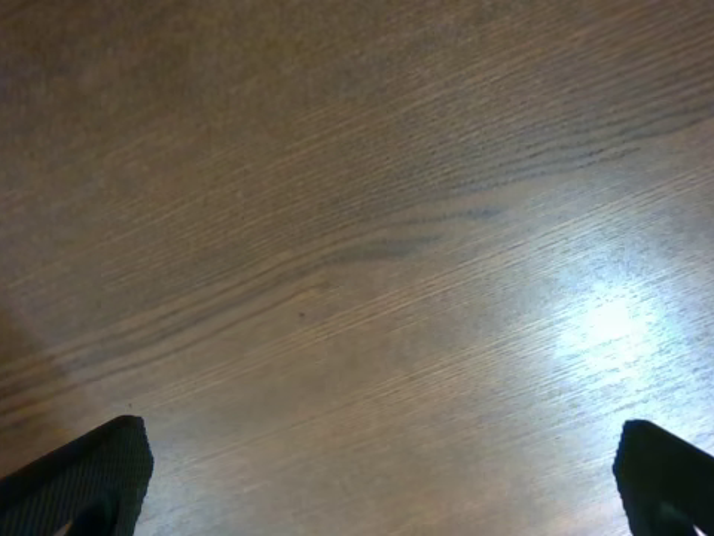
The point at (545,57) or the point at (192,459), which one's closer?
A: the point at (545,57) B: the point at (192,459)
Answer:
A
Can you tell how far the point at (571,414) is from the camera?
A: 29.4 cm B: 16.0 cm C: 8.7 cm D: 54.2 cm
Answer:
A
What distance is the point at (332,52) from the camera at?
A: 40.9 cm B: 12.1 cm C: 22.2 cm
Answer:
C
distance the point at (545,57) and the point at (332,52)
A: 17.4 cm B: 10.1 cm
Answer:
B
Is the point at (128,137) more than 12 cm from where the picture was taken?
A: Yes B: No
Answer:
A
